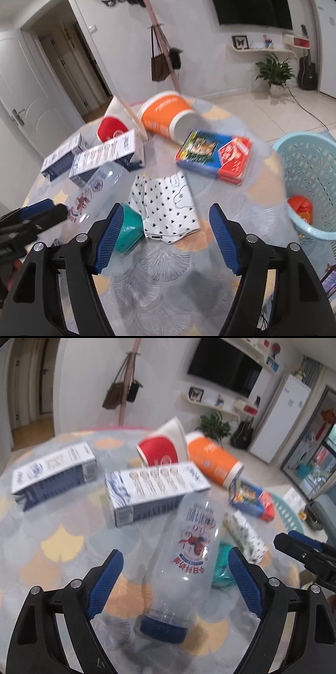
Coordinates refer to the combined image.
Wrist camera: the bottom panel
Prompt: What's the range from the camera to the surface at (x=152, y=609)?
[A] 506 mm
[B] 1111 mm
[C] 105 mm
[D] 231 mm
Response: [C]

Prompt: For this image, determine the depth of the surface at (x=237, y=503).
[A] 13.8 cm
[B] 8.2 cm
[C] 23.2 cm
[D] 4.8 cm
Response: [C]

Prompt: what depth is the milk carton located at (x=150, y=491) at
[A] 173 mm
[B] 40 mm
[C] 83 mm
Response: [A]

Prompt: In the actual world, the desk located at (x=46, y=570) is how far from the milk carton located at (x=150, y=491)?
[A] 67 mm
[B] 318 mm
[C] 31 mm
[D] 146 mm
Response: [D]

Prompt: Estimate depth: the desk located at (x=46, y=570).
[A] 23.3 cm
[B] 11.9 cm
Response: [B]

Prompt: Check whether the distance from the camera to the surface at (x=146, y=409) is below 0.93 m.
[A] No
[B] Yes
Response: [A]

